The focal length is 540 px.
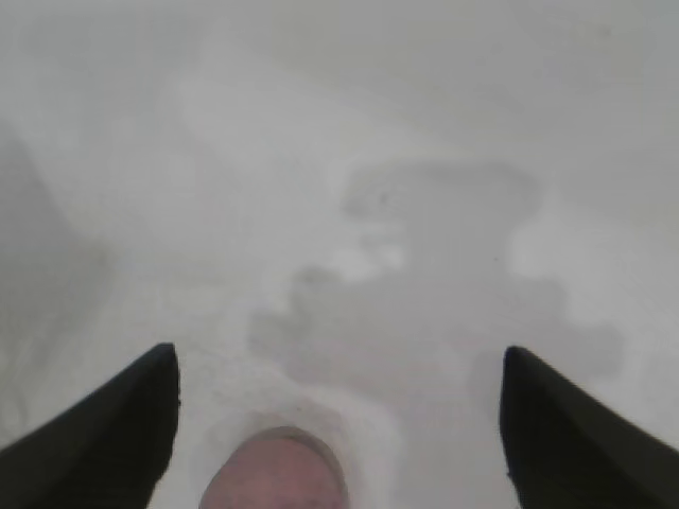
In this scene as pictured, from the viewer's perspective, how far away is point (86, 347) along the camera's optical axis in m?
0.271

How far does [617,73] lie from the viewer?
24.0cm

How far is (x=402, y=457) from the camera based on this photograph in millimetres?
248

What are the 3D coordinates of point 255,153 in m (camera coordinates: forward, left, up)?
(0.262, 0.042, 0.043)

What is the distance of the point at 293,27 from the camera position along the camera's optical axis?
0.261m

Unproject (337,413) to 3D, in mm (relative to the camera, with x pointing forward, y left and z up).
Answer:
(253, 2, -79)

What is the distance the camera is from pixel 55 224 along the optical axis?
27.5 cm

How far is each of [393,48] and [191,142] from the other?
4.19 inches

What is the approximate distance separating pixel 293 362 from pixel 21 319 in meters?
0.141

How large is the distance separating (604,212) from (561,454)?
0.172 m

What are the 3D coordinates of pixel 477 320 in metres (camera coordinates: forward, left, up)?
(0.245, -0.061, -0.035)

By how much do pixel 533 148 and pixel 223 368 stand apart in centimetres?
17.6

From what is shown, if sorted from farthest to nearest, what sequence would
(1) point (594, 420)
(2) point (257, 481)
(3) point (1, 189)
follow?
(3) point (1, 189)
(2) point (257, 481)
(1) point (594, 420)

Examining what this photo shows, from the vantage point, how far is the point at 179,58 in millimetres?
269

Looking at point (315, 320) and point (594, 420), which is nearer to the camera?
point (594, 420)

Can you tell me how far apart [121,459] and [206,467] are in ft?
0.609

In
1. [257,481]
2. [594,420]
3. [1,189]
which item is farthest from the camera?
[1,189]

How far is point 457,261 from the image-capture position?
24.7 centimetres

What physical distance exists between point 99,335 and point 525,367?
22.6 cm

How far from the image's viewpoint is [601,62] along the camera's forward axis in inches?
9.49

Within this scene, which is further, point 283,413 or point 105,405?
point 283,413

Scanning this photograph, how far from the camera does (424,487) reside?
0.809 feet

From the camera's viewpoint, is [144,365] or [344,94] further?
[344,94]
